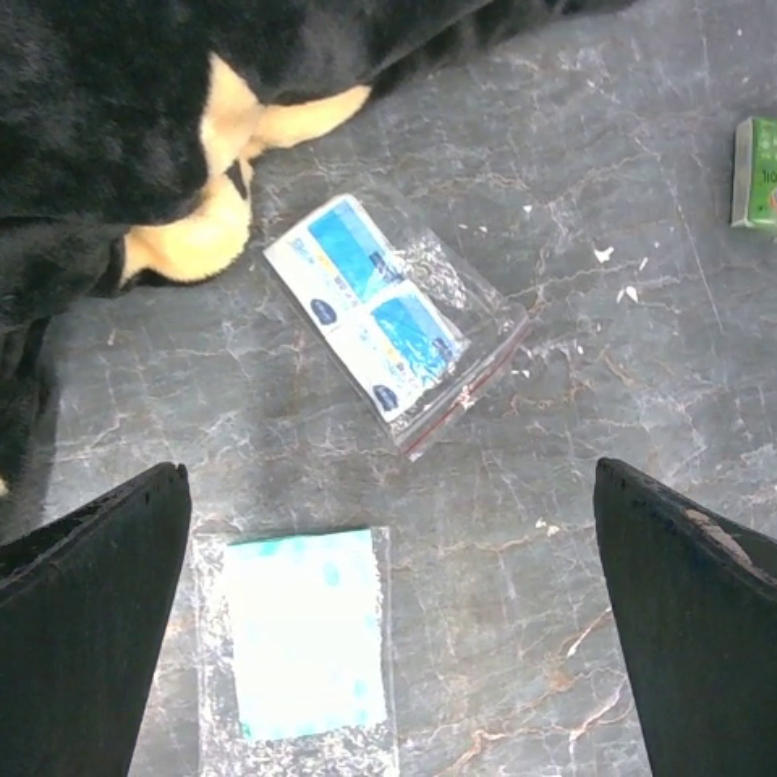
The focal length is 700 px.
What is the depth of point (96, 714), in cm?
10.2
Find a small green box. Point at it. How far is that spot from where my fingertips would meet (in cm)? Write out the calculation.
Where the fingertips would meet: pixel (388, 478), depth ≈ 14.9 cm
Small green box: pixel (771, 138), depth ≈ 36.2 cm
Forward = object depth - fingertip depth = 36.2 - 14.9 = 21.3 cm
Right of the fingertips ≈ 19.7 cm
Down from the fingertips ≈ -15.0 cm
Straight-line distance = √(forward² + right² + down²) = √(21.3² + 19.7² + (-15.0)²) = 32.7 cm
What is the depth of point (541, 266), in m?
0.36
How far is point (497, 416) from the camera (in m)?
0.35
